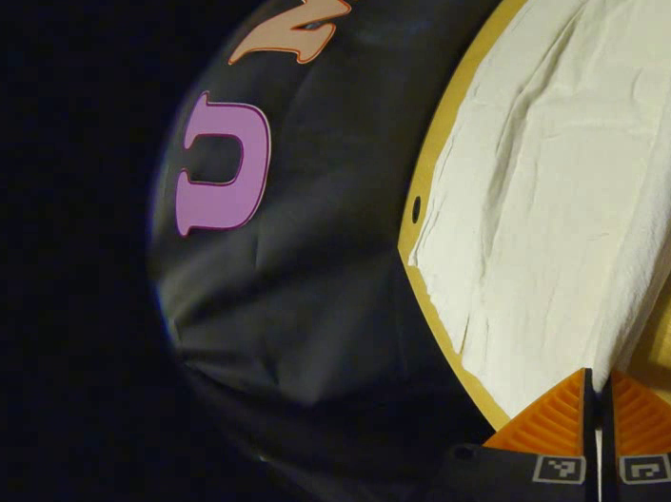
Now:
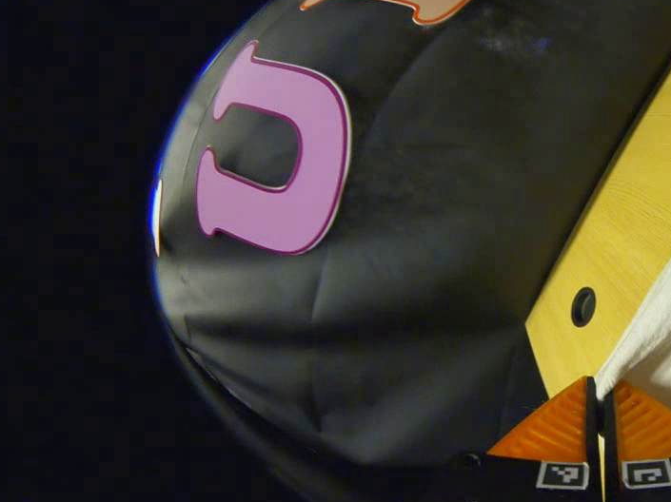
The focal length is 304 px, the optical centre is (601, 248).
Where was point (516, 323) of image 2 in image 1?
[390, 243]
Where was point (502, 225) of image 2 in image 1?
[362, 172]
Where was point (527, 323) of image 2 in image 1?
[393, 240]
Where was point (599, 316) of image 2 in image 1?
[418, 208]
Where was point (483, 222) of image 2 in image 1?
[351, 173]
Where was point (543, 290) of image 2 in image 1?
[404, 208]
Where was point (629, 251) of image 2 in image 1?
[428, 165]
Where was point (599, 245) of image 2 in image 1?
[418, 169]
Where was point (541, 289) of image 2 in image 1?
[401, 207]
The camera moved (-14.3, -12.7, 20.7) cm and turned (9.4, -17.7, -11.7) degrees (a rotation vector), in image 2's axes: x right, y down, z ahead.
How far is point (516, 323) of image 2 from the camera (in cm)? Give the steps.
Match in image 1: (390, 243)
Lens distortion: too large to triangulate
Estimated depth ≈ 45.0 cm
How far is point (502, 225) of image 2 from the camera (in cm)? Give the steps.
Match in image 1: (362, 172)
Lens distortion: too large to triangulate
Estimated depth ≈ 38.5 cm
